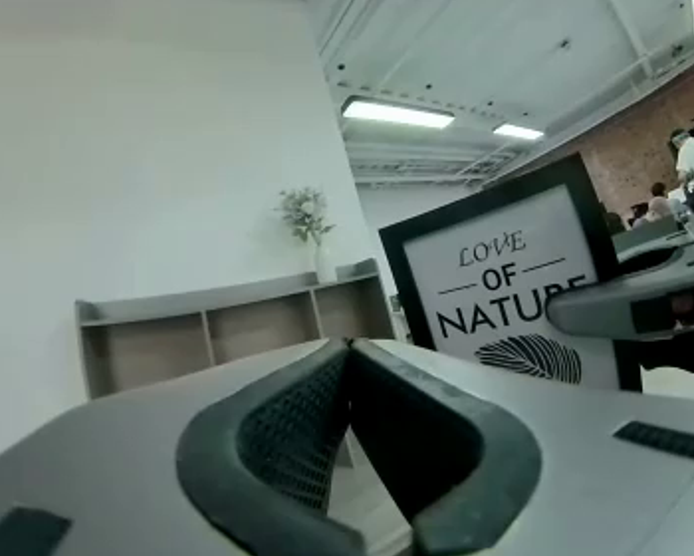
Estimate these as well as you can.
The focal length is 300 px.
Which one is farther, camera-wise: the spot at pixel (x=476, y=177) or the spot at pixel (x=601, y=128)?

The spot at pixel (x=476, y=177)

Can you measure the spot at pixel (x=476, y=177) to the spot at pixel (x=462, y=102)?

3.16 meters

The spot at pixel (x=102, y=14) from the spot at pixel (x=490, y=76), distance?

3.69 meters

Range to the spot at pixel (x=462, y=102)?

3.27 meters

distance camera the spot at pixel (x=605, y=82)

3.32 meters

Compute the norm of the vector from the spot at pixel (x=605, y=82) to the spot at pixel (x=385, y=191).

4.39 meters

